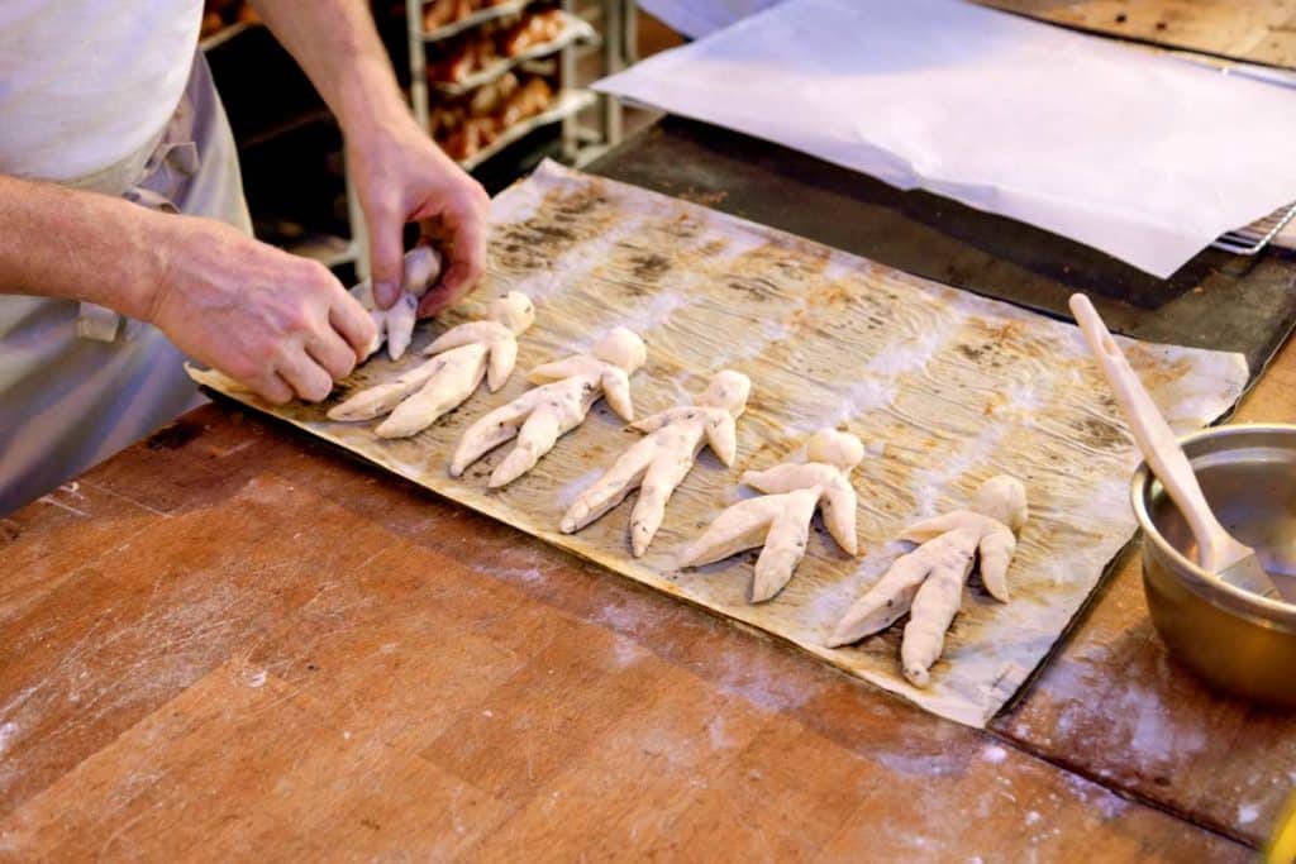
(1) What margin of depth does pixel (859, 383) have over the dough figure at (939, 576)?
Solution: about 0.6 feet
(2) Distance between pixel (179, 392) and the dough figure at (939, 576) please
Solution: about 2.0 feet
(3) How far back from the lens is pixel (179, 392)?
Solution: about 4.8 feet
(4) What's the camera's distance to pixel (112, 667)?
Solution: about 3.6 feet
